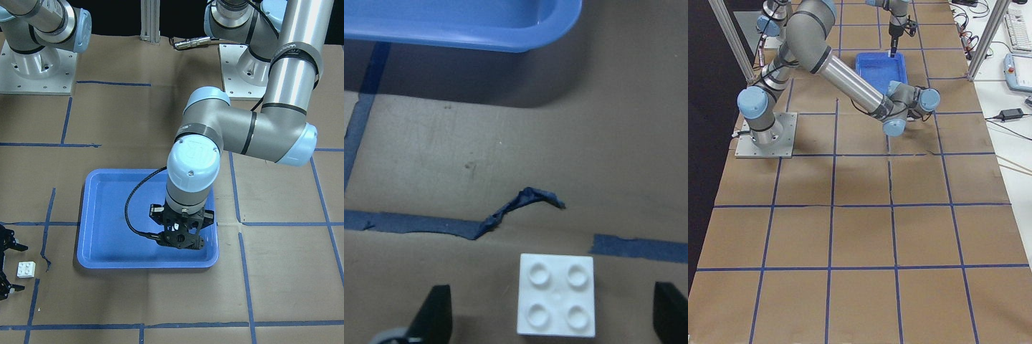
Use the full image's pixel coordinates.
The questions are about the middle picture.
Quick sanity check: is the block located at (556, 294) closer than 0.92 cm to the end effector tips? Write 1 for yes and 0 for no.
0
